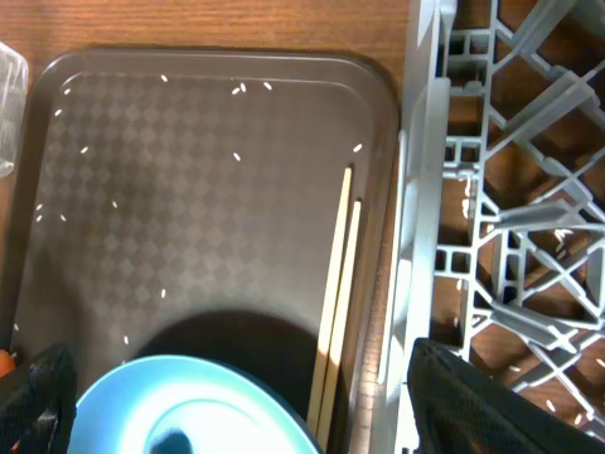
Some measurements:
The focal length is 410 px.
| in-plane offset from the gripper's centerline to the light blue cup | 5.5 centimeters left; 17.1 centimeters down |
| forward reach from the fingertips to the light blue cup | 14.4 centimeters |
